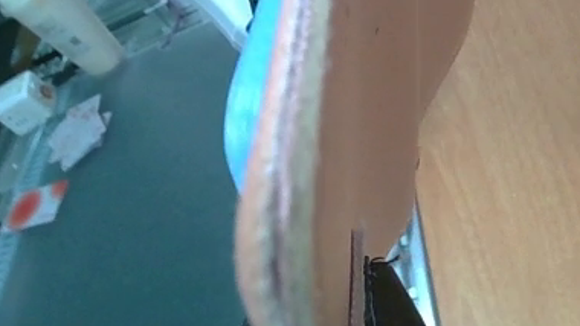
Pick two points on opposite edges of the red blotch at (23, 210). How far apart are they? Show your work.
Actual size: about 4.9 cm
Edges: (12, 228), (36, 191)
Apparent size = sqrt((36 - 12)^2 + (228 - 191)^2) = 44 px
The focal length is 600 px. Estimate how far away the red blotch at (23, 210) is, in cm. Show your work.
Distance from the camera = focal length * actual size / apparent size = 600 * 4.9 / 44 = 66.8 cm
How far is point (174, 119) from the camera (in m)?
0.695
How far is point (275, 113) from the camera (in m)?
0.066
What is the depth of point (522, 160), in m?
0.461
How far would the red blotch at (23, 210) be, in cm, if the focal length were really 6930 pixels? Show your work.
Distance from the camera = focal length * actual size / apparent size = 6930 * 4.9 / 44 = 771.8 cm
